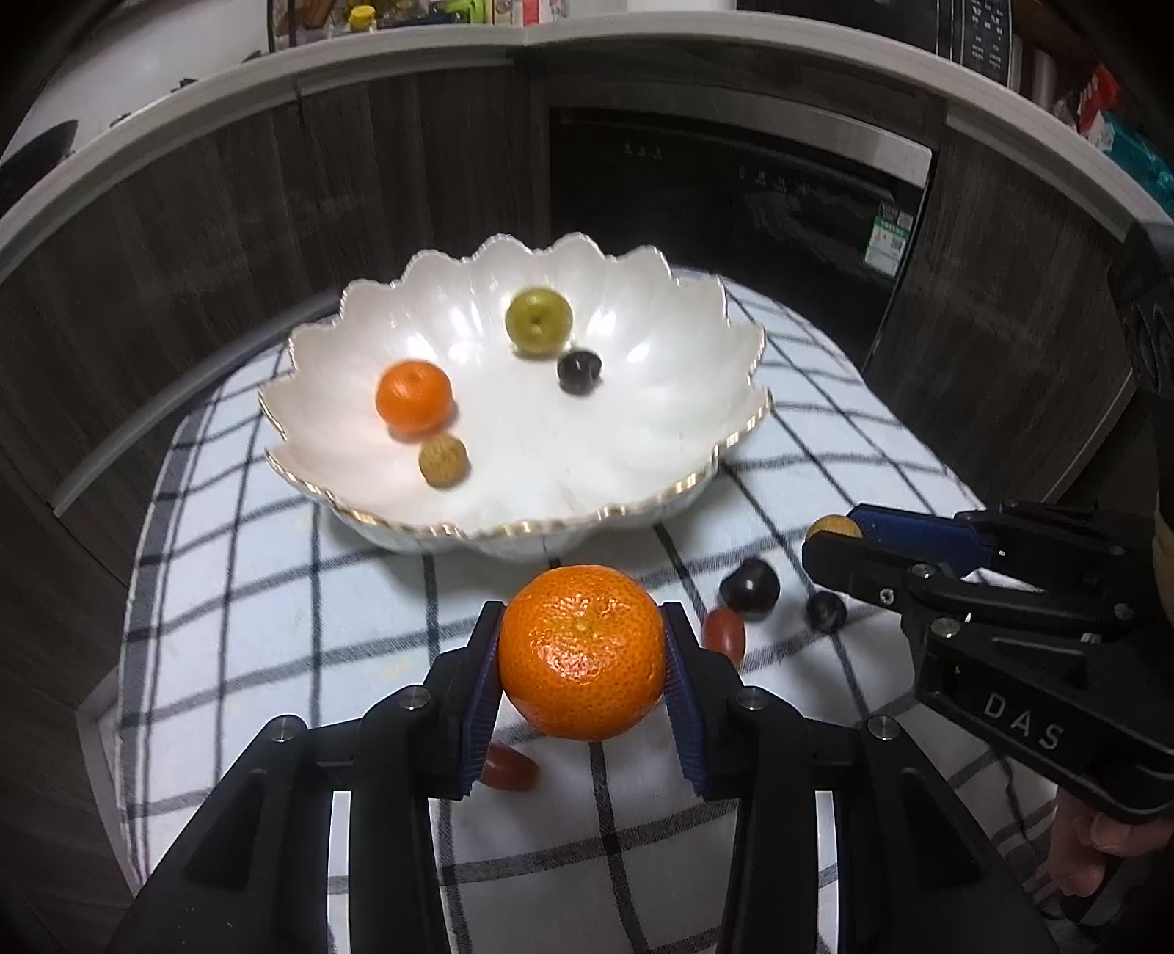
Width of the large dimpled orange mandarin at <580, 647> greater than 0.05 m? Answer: no
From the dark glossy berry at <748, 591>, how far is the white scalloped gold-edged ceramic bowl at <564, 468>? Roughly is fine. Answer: 0.12 m
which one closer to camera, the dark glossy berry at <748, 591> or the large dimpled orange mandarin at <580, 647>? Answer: the large dimpled orange mandarin
